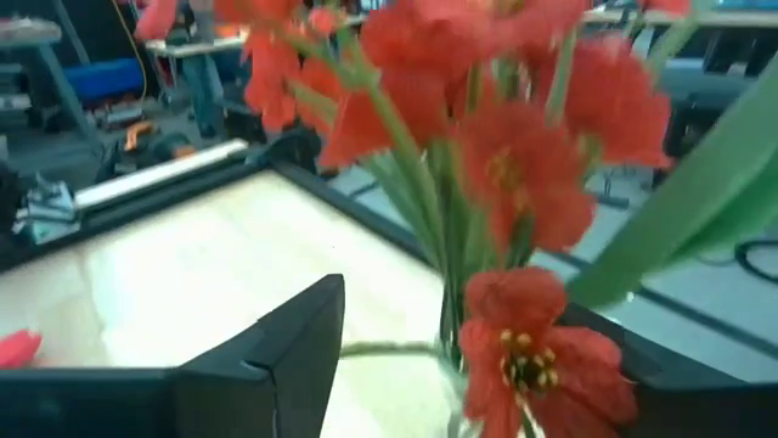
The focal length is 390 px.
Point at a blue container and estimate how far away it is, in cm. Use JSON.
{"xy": [101, 79], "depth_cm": 323.5}
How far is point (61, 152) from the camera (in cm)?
252.9
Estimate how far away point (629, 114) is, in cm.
9.1
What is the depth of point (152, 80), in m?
3.542
